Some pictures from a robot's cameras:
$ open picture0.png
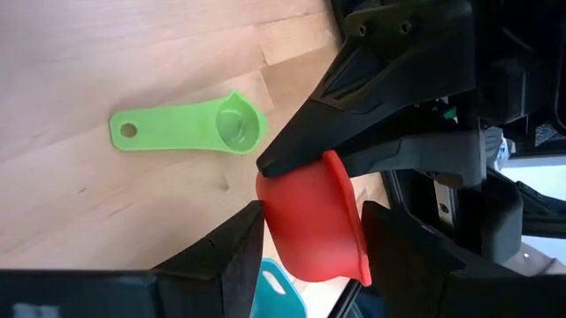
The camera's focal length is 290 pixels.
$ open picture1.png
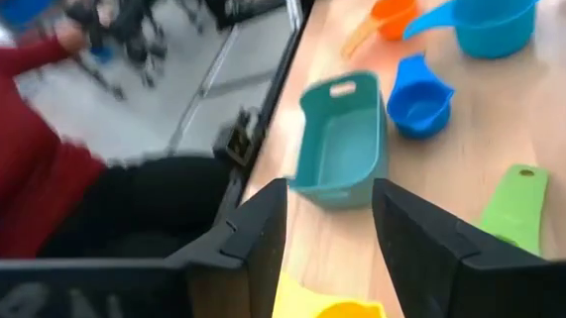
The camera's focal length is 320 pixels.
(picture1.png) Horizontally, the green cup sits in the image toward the right.
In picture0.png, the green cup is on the left.
